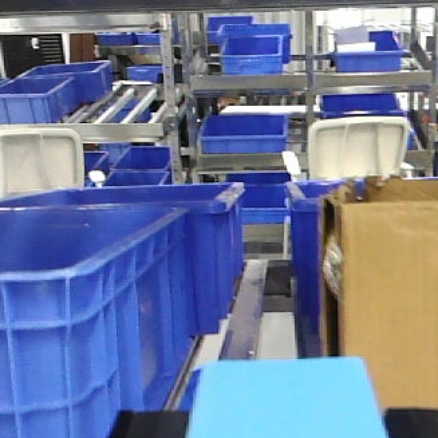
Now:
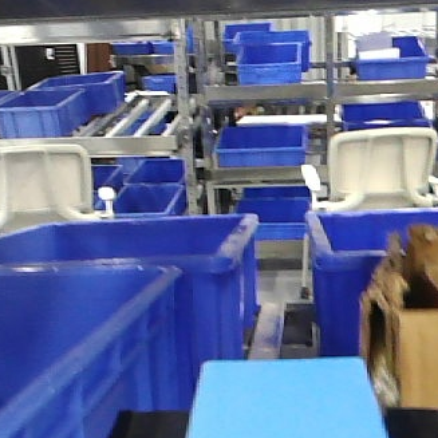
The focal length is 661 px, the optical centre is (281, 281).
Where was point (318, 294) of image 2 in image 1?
[293, 246]
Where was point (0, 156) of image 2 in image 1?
out of view
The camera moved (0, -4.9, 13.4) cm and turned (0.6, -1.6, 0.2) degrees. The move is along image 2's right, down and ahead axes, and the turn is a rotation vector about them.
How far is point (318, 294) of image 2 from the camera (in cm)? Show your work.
Same point in image 1: (293, 246)
Lens distortion: small
Without the rotation = (293, 246) rotated by (-0.6, 1.6, -0.2) degrees = (311, 253)
Disparity in y = 253 - 294 = -41 px
Pixels from centre = 253 - 281 = -28 px
Depth = (focal length · move down - pixels from centre · move ahead) / disparity = (661 · (-4.9) - (-28) · 13.4) / (-41) = (-3238.9 - (-375.2)) / (-41) = -2863.7 / (-41) = 69.8 cm
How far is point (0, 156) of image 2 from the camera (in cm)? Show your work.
Same point in image 1: out of view, so can't triangulate
Estimated depth ≈ 183.7 cm
